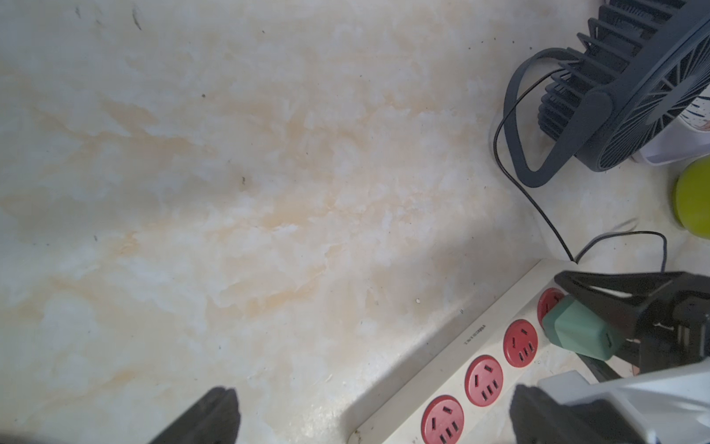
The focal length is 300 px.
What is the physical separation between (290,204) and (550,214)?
253mm

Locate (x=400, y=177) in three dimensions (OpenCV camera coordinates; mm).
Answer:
(38, -33, 238)

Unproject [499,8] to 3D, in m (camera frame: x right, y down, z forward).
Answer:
(0.137, -0.188, 0.277)

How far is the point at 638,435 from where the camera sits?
0.135 meters

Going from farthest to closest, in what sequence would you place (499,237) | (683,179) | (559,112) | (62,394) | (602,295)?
(683,179), (499,237), (559,112), (602,295), (62,394)

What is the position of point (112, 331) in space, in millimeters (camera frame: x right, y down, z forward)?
(-140, 59, 175)

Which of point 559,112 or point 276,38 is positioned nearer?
point 276,38

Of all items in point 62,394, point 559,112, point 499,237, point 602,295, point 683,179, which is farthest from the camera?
point 683,179

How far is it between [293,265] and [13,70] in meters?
0.180

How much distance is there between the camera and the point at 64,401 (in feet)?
0.548

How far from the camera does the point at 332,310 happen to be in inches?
8.53

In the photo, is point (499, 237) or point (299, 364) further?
point (499, 237)

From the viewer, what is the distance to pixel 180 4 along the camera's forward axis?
192mm

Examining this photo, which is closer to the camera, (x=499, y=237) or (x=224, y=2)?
(x=224, y=2)

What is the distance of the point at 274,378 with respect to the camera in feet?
0.663

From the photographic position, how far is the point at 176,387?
18.4 cm

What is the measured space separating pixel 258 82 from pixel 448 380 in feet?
0.790

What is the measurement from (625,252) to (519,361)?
0.210 meters

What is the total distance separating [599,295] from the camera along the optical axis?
0.661 feet

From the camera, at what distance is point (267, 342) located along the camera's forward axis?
20.2 centimetres

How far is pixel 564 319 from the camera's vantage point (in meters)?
0.230

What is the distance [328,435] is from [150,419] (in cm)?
11.4
